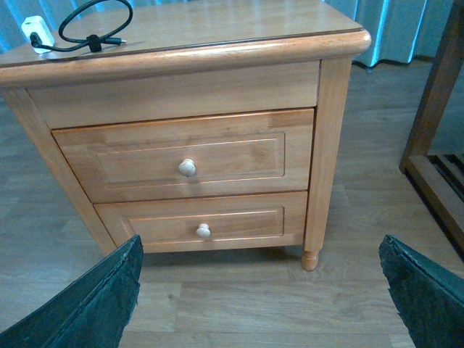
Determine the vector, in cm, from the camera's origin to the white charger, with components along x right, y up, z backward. (-24.5, 18.8, -35.1)
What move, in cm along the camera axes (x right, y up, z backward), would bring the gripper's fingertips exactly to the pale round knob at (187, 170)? (-7.4, 3.4, -32.2)
